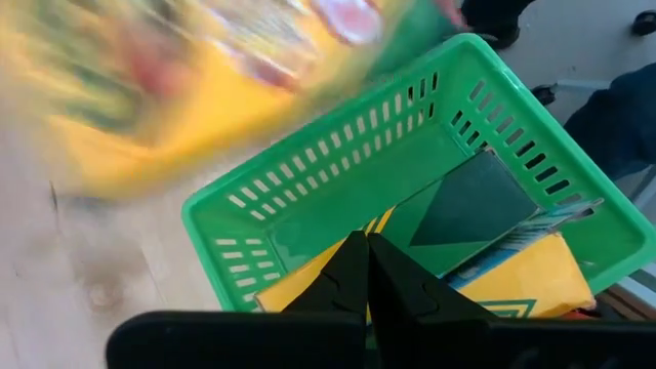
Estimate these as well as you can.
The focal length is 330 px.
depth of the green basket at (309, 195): 0.178 metres
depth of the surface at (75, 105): 0.227 metres
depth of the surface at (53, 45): 0.243 metres
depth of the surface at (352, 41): 0.211 metres
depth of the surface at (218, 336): 0.036 metres
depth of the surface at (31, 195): 0.214 metres
